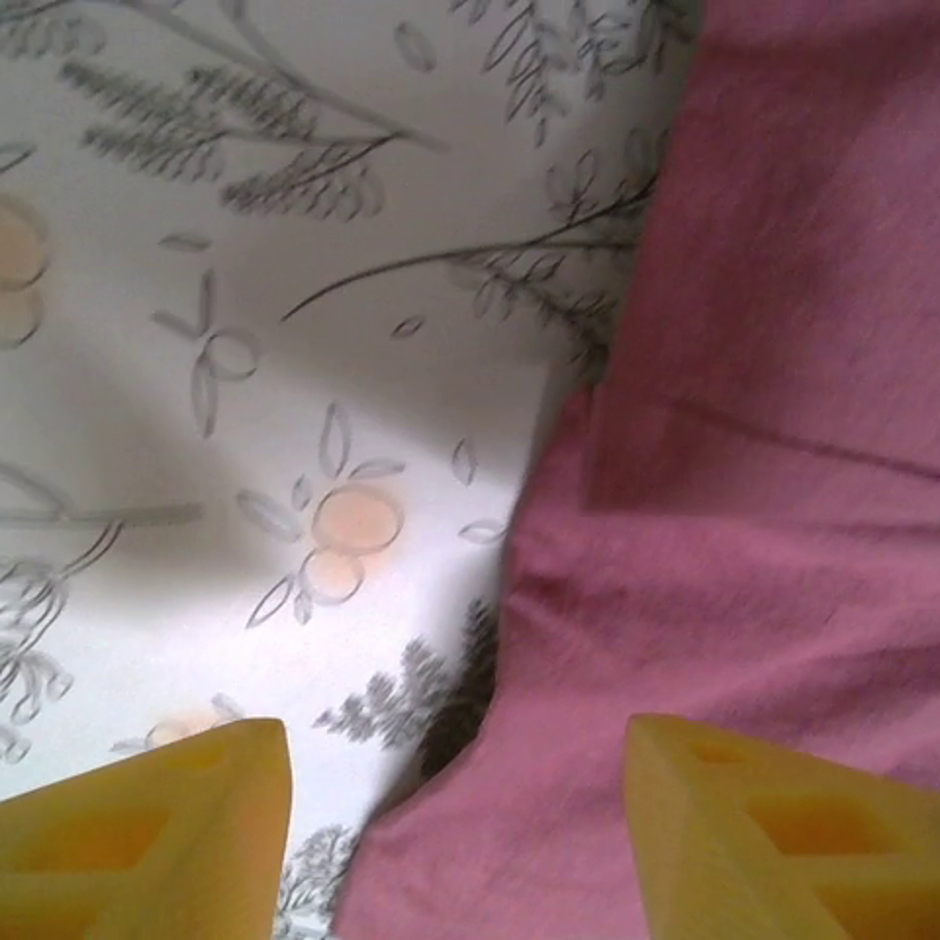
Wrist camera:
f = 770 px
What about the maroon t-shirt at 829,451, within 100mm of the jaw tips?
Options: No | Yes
Yes
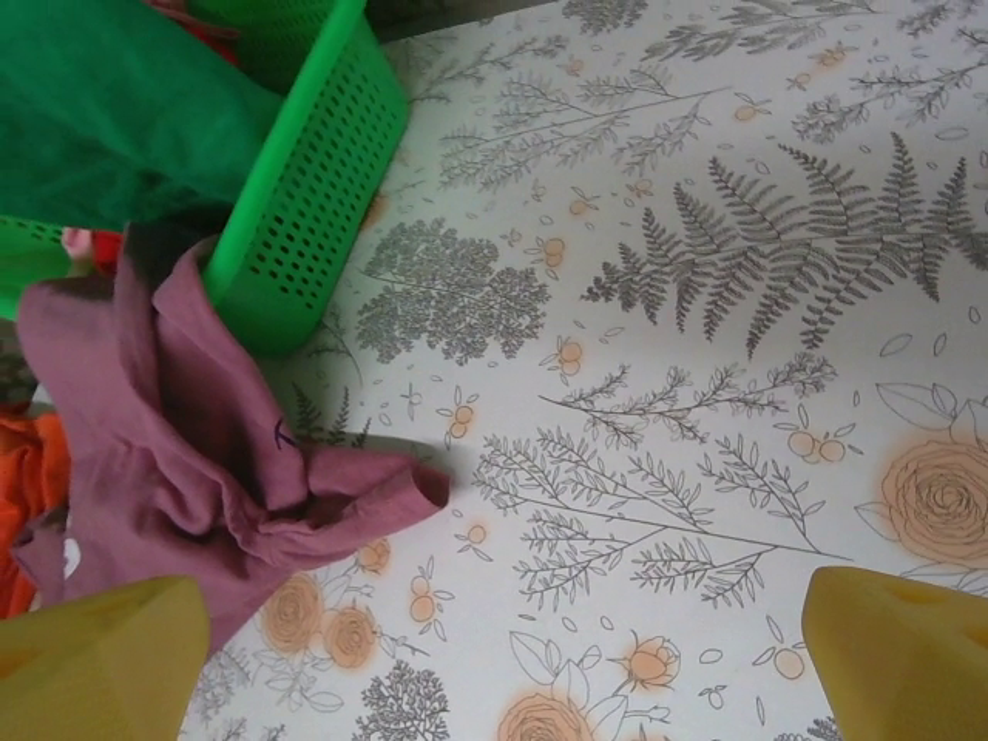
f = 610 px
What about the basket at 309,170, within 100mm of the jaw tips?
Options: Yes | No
No
